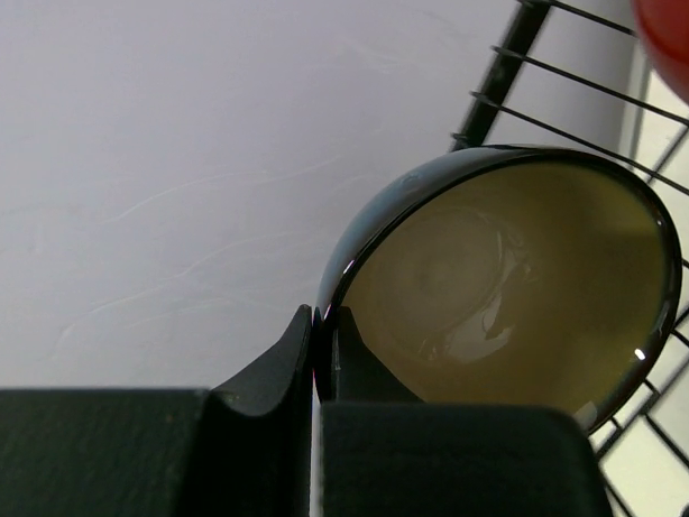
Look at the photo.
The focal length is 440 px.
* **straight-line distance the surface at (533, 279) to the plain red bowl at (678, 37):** 9 centimetres.
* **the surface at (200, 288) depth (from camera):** 27 centimetres.
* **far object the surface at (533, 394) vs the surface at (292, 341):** The surface at (533, 394).
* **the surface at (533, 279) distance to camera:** 17 centimetres.
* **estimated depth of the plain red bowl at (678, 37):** 11 centimetres.
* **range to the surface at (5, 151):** 23 centimetres.
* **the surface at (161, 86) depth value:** 26 centimetres.
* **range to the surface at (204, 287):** 27 centimetres.
